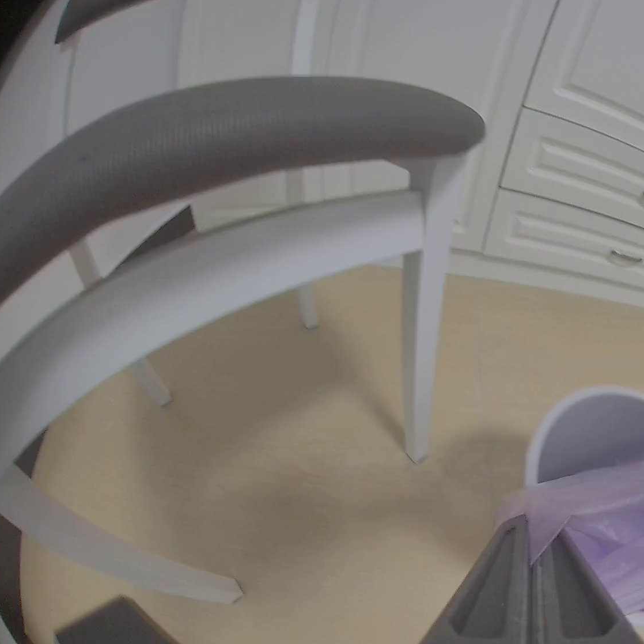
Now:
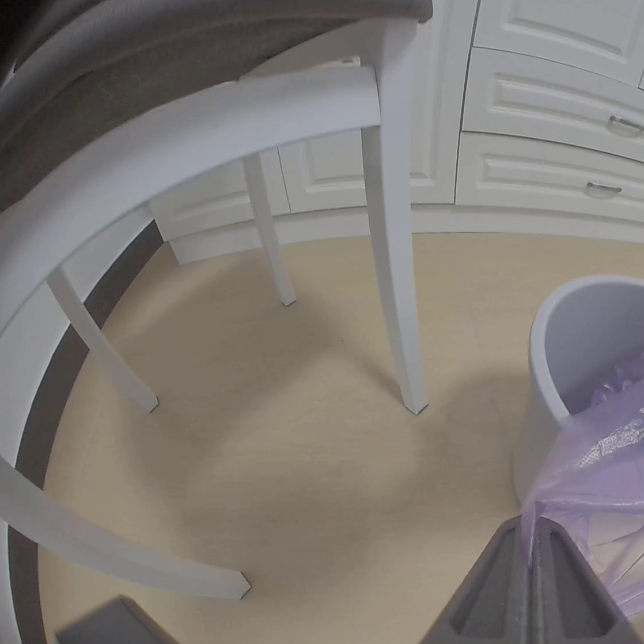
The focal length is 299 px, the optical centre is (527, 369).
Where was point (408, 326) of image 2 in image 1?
[423, 399]
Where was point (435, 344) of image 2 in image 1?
[443, 395]
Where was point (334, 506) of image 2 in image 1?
[331, 535]
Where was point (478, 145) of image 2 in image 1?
[513, 203]
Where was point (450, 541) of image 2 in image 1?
[430, 583]
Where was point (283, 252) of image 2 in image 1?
hidden
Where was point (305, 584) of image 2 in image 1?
[295, 599]
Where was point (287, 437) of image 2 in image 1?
[295, 462]
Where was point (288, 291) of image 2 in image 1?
[313, 316]
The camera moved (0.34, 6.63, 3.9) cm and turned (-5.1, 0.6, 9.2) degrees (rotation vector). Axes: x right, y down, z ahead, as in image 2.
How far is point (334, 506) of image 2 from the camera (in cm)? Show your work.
Match in image 1: (331, 535)
Lens distortion: too large to triangulate
Depth ≈ 30.0 cm
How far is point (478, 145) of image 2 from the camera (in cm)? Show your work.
Match in image 1: (513, 203)
Lens distortion: too large to triangulate
Depth ≈ 57.0 cm
